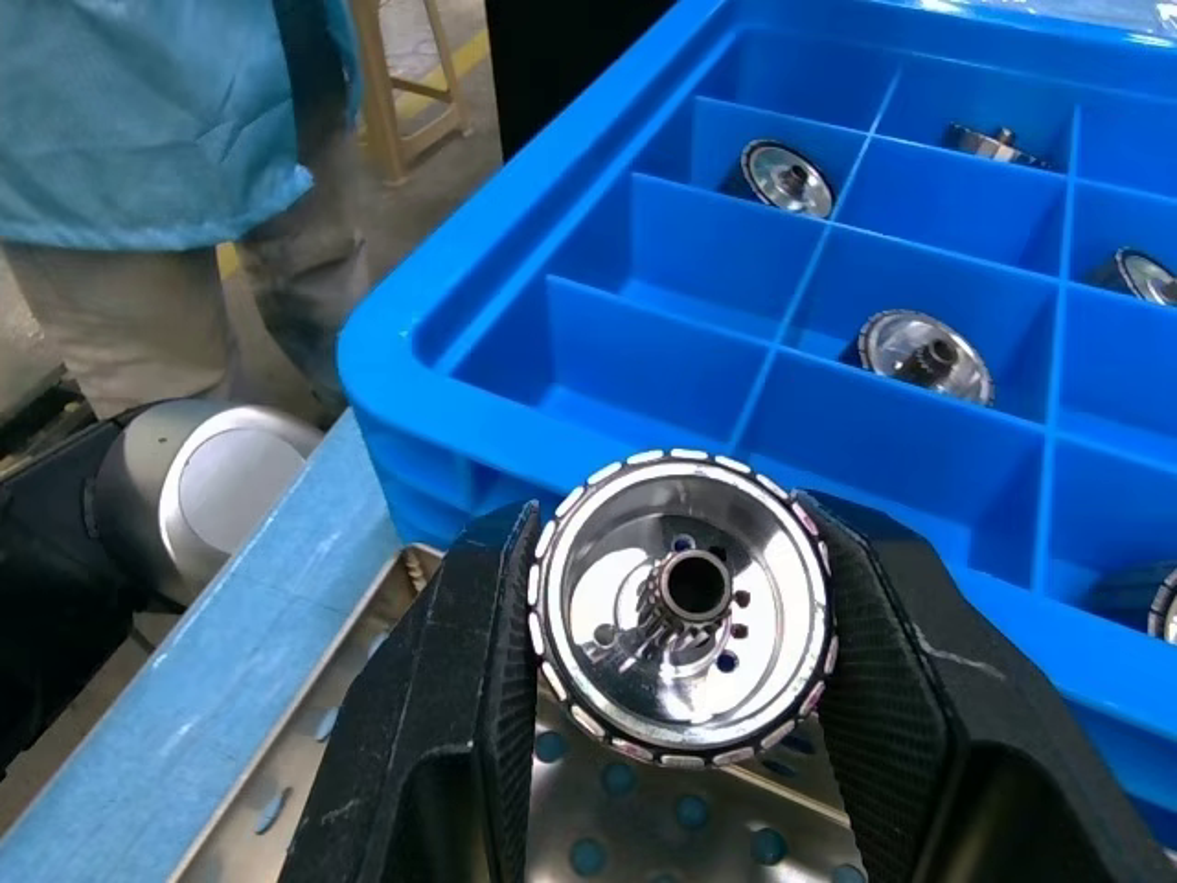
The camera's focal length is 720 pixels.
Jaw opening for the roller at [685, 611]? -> My estimate is 3.3 centimetres.
